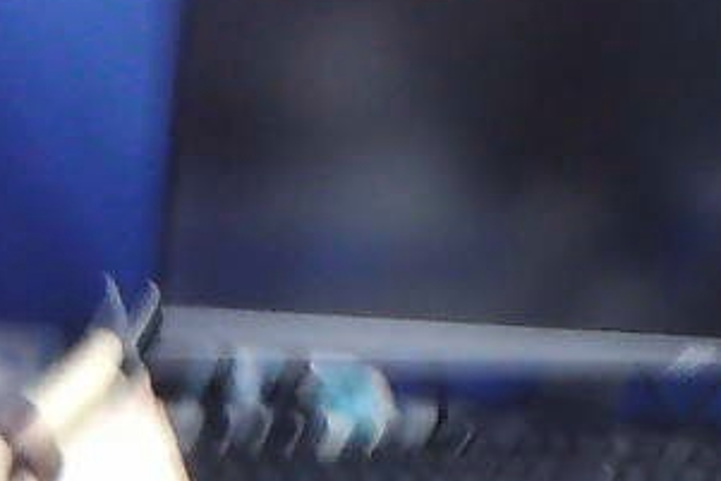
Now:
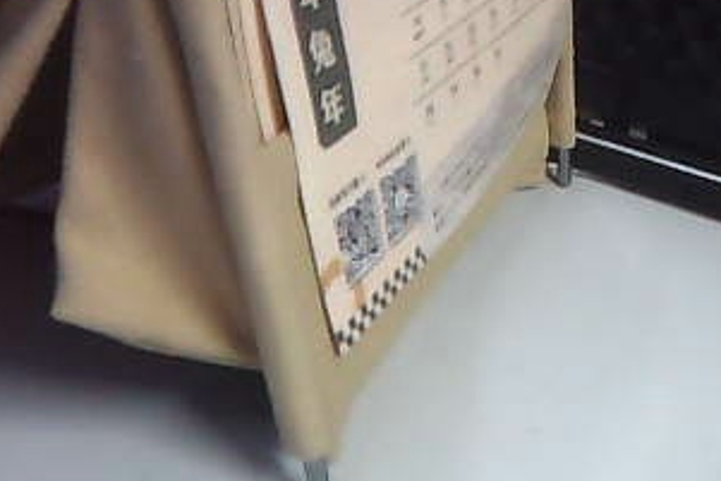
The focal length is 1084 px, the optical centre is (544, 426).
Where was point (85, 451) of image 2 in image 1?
out of view
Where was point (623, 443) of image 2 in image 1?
out of view
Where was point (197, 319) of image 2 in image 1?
out of view
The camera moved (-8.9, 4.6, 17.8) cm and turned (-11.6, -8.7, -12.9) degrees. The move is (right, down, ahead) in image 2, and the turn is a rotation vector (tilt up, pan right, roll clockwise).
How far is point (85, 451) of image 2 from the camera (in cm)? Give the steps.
Match in image 1: out of view, so can't triangulate
Estimated depth ≈ 24.8 cm
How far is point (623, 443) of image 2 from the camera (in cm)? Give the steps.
Match in image 1: out of view, so can't triangulate
Estimated depth ≈ 31.3 cm
